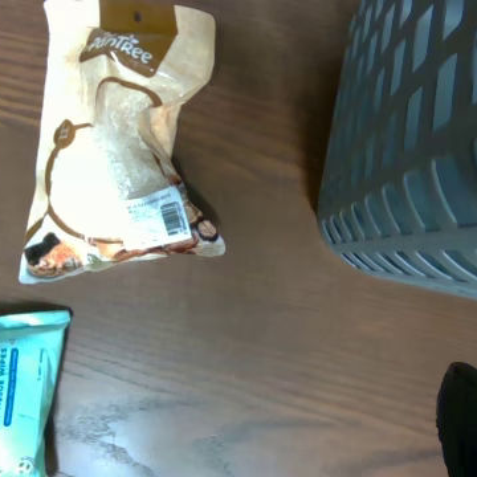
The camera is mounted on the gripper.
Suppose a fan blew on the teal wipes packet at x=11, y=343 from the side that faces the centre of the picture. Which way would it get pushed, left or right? Left.
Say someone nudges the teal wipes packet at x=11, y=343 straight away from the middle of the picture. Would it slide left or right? Left.
